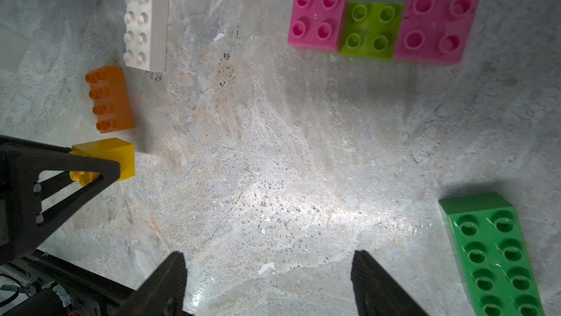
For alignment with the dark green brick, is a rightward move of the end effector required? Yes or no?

Yes

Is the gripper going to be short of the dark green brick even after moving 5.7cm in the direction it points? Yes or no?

No

